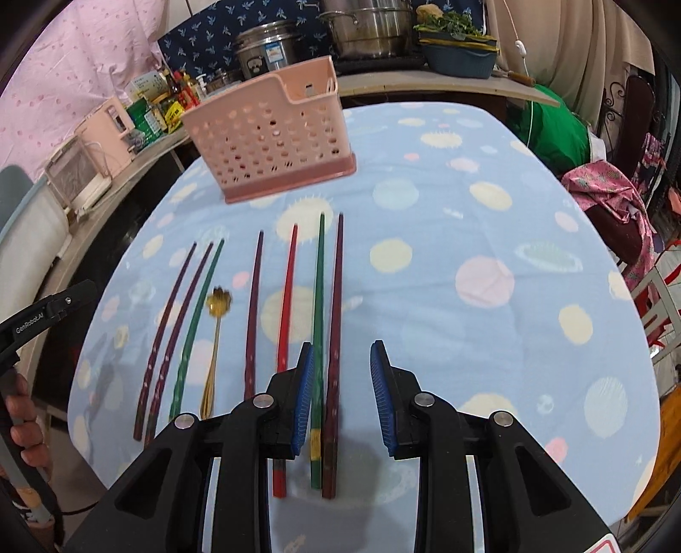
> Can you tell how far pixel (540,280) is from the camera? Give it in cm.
About 16.9cm.
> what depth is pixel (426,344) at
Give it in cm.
About 16.6cm.
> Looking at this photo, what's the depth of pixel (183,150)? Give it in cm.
About 65.2cm.
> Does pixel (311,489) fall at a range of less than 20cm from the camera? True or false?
True.
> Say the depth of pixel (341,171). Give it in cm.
About 29.8cm.
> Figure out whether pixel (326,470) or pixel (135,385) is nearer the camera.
Pixel (326,470).
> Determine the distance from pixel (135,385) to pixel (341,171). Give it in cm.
About 33.4cm.
